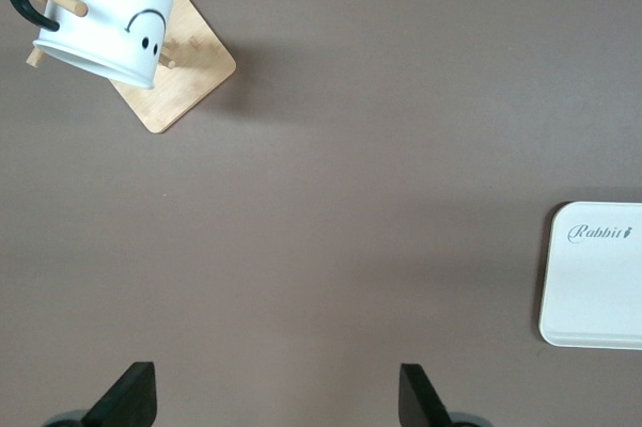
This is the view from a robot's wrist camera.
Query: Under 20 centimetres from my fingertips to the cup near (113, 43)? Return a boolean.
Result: false
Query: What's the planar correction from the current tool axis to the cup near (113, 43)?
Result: 13.5 centimetres left, 19.1 centimetres up
